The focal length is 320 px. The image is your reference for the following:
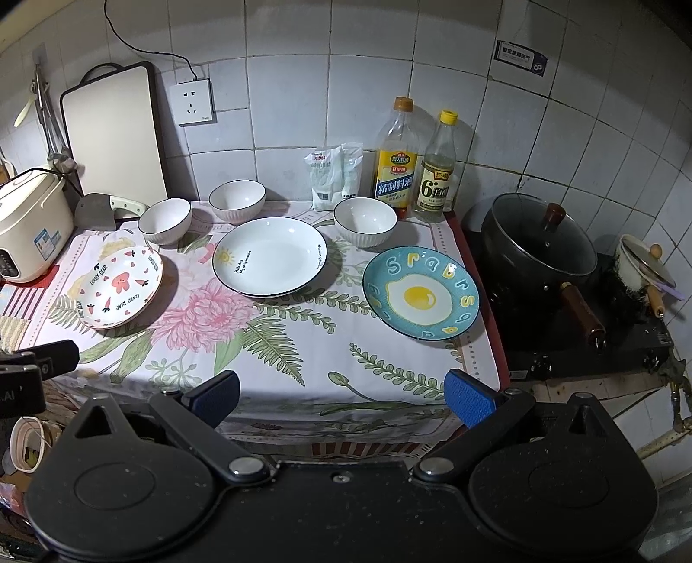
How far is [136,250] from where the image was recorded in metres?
0.549

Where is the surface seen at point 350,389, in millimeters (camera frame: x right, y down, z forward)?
(13, 123, 432)

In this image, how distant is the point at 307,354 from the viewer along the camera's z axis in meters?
0.462

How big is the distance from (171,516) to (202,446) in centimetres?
2.3

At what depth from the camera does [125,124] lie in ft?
1.607

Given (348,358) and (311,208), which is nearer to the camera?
(348,358)

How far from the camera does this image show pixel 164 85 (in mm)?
465

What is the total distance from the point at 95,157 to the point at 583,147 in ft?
3.742

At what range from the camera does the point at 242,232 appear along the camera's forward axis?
0.589m

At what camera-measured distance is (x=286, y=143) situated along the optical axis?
0.599 meters

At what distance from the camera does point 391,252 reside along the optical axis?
0.564m

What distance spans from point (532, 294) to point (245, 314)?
504 mm

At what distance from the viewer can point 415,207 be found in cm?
66.6

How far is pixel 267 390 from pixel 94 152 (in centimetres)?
66.1

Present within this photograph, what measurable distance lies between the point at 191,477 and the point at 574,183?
899 millimetres

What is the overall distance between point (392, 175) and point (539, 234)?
313 millimetres

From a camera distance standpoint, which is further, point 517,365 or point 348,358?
point 517,365

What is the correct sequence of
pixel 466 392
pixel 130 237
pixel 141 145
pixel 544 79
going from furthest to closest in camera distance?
pixel 130 237, pixel 141 145, pixel 544 79, pixel 466 392

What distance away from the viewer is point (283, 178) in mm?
665

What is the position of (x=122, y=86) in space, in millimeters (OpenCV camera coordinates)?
(-440, -432, 428)

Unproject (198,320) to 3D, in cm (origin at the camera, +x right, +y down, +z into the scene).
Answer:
(-23.1, 3.2, 48.8)

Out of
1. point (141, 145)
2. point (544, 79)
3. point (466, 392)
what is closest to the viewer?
point (466, 392)

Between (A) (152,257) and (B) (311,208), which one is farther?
(B) (311,208)
